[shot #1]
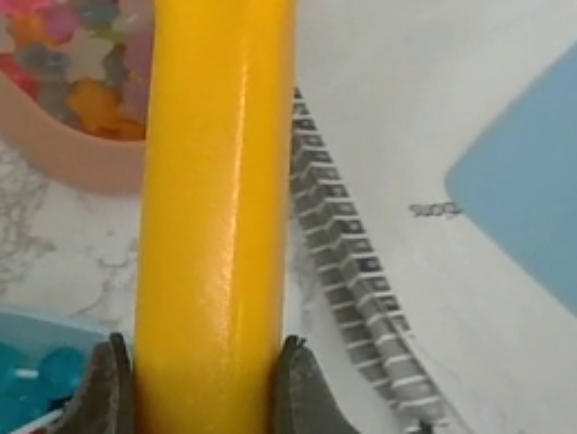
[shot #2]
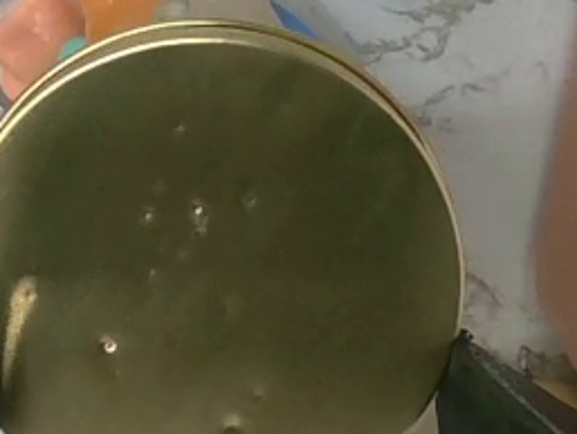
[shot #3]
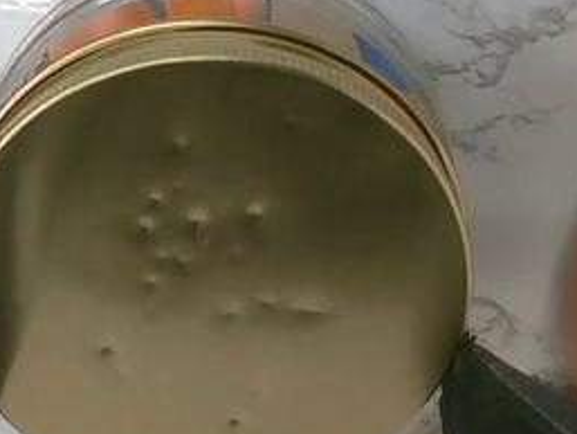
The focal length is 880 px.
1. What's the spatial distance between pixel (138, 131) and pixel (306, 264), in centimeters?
3.2cm
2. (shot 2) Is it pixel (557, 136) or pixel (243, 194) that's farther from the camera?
Pixel (557, 136)
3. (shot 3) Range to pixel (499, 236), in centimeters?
22.2cm
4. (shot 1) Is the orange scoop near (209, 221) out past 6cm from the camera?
Yep
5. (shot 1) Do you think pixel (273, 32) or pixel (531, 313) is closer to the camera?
Pixel (273, 32)
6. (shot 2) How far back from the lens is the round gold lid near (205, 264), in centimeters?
12.9cm
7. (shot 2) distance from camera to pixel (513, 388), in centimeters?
12.0cm
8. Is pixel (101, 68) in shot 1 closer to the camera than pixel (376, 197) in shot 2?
Nope
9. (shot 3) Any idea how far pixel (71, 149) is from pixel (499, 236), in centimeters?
13.2cm
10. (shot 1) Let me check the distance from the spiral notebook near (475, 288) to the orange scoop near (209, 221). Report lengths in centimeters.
21.1cm
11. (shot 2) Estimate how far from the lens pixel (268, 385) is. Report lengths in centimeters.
13.6cm
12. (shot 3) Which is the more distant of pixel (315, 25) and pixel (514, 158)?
Pixel (514, 158)
